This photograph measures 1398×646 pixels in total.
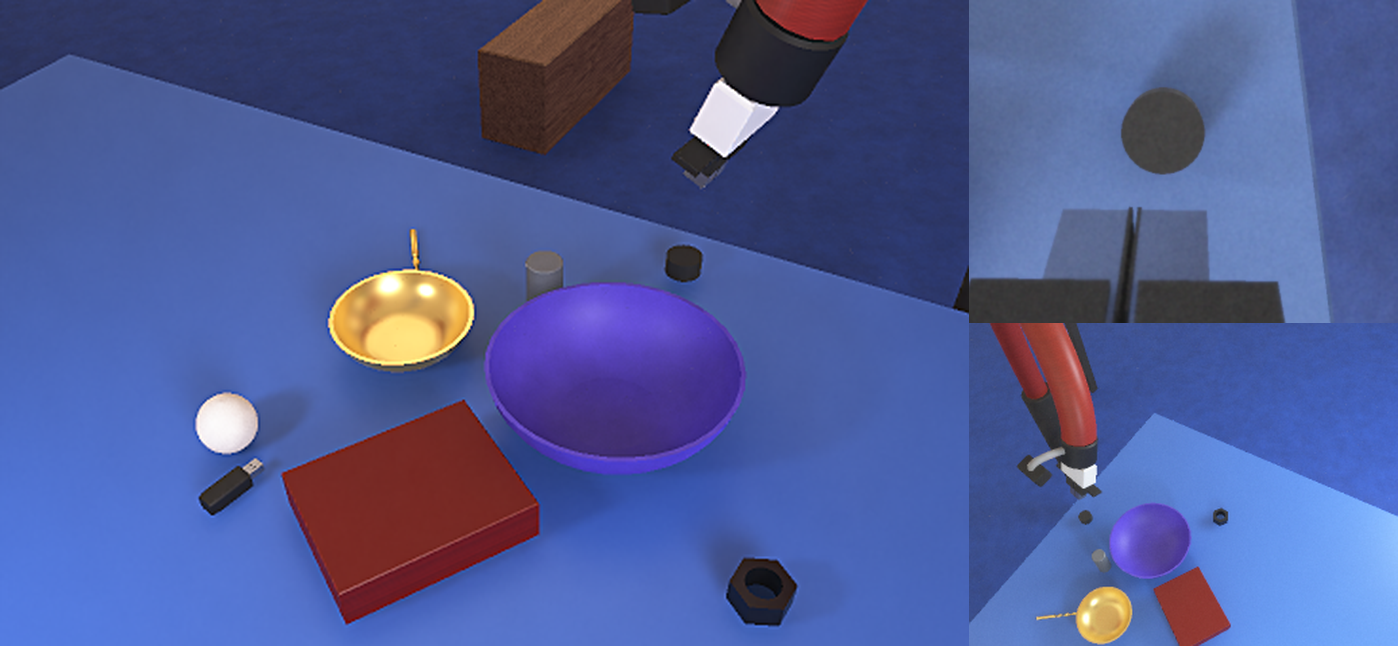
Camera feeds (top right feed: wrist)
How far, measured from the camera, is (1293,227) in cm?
22.2

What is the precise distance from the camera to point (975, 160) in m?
0.215

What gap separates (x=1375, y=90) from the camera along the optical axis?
919mm

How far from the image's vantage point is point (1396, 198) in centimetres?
95.7

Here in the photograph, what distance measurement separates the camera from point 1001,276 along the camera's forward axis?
0.738 ft

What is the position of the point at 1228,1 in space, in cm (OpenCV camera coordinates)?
(1.6, -5.6, 20.4)

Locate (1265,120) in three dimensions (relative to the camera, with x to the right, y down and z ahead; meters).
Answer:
(0.030, -0.015, 0.214)

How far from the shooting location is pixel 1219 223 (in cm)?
22.2

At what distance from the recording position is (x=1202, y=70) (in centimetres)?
20.9

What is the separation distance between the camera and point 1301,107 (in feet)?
0.698

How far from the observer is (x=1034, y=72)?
20.8 cm
